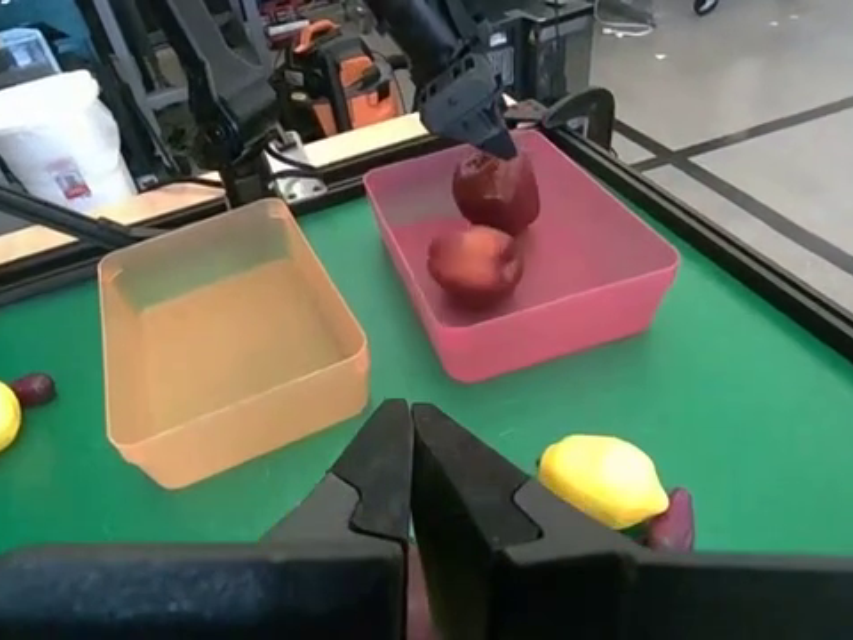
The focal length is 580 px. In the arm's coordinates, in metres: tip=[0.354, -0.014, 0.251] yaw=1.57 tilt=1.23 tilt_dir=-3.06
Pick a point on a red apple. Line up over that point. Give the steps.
Red apple: at (473, 255)
Going straight down, the gripper lands: below the picture
Error right in the picture ~ 0.038 m
Error up in the picture ~ 0.307 m
Picture right, in the arm's axes = (cos(yaw), sin(yaw)) = (cos(1.57), sin(1.57)) = (0.001, 1.000)
Picture up, in the arm's axes = (-sin(yaw), cos(yaw)) = (-1.000, 0.001)
Move = error right * picture right + error up * picture up = 0.038 * (0.001, 1.000) + 0.307 * (-1.000, 0.001) = (-0.307, 0.038) m
New position = tip + move = (0.354, -0.014) + (-0.307, 0.038) = (0.047, 0.024) m
Distance to move = sqrt((-0.307)**2 + 0.038**2) = 0.309 m
Lined up before the move (within 0.02 m)? 0.309 >= 0.02, so no
